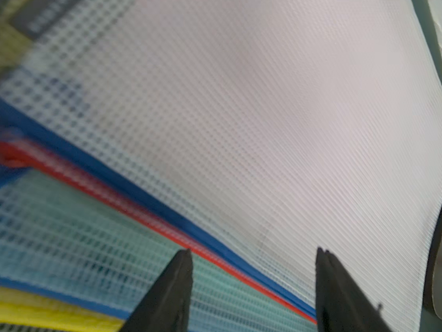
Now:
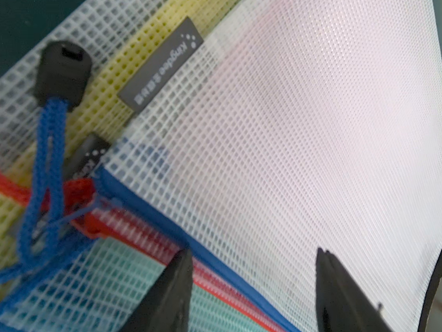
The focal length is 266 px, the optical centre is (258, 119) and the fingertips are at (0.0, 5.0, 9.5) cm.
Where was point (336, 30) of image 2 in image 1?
out of view
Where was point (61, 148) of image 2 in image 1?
out of view
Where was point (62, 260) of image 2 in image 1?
out of view
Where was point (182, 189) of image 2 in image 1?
[105, 127]
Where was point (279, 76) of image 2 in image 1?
[217, 16]
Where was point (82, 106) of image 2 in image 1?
out of view
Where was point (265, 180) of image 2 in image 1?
[218, 123]
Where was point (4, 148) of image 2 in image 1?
out of view
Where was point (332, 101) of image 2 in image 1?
[286, 45]
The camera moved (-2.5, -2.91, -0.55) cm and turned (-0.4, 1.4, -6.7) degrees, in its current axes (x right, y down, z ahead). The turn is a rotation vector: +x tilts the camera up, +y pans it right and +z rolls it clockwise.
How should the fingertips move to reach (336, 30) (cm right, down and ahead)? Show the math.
In image 1: out of view, so can't triangulate
Depth ≈ 14.2 cm
Right of the camera ≈ 4.2 cm
Down from the camera ≈ -4.5 cm
Offset = (right, down, depth) - fingertips = (4.2, -4.5, 14.2) - (0.0, 5.0, 9.5) = (4.2, -9.5, 4.7) cm
Is that point where the fingertips would close? no
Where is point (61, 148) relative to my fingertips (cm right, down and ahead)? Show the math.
In image 1: out of view, so can't triangulate
Depth ≈ 8.0 cm
Right of the camera = (x - centre x) · depth / focal length = (61 - 258) · 8.0 / 266 = -5.9 cm
Down from the camera = (y - centre y) · depth / focal length = (148 - 119) · 8.0 / 266 = 0.9 cm
Offset = (right, down, depth) - fingertips = (-5.9, 0.9, 8.0) - (0.0, 5.0, 9.5) = (-5.9, -4.1, -1.5) cm
Is that point where the fingertips would close? no
